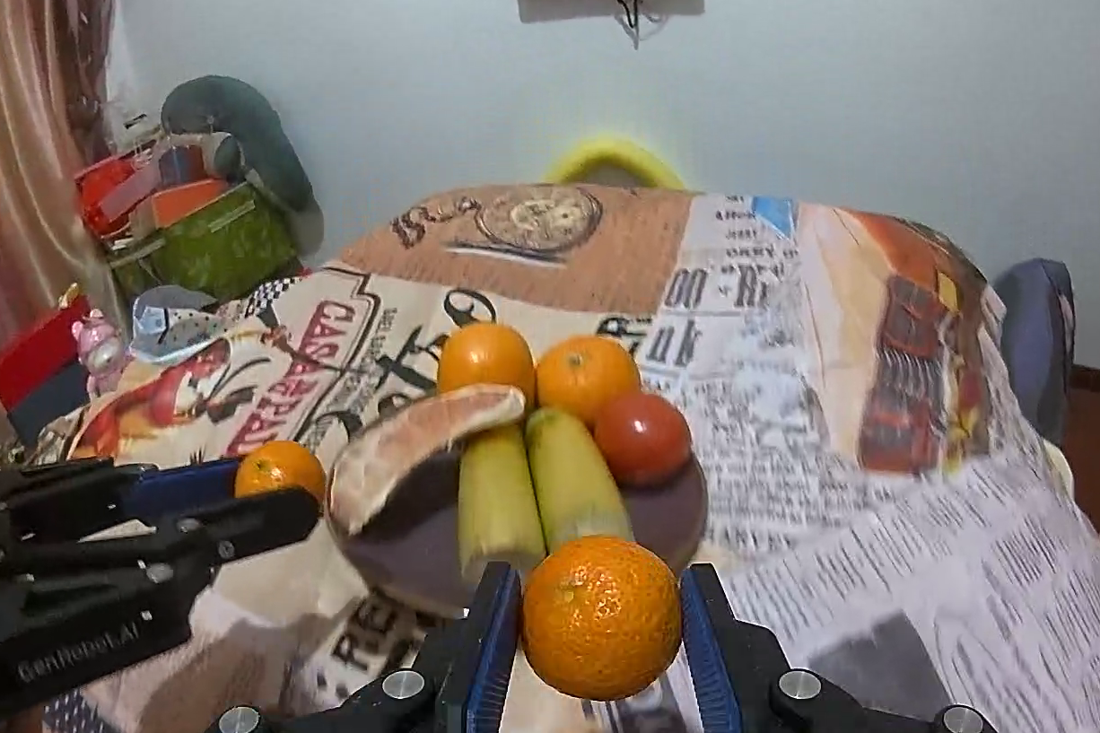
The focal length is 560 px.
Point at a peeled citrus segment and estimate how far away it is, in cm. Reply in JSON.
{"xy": [384, 453], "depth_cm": 25.1}
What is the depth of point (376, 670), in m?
0.215
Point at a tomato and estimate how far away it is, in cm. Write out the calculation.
Position in the image: (643, 437)
Edge pixels: (620, 395), (666, 479)
Apparent span = sqrt((666 - 620)^2 + (479 - 395)^2) = 96 px
Physical span ≈ 5.0 cm
Distance from the camera = focal length * physical span / apparent span = 560 * 5.0 / 96 = 29.2 cm
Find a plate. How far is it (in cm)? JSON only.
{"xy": [404, 554], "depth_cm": 24.0}
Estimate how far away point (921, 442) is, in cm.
29.0
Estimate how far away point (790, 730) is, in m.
0.069
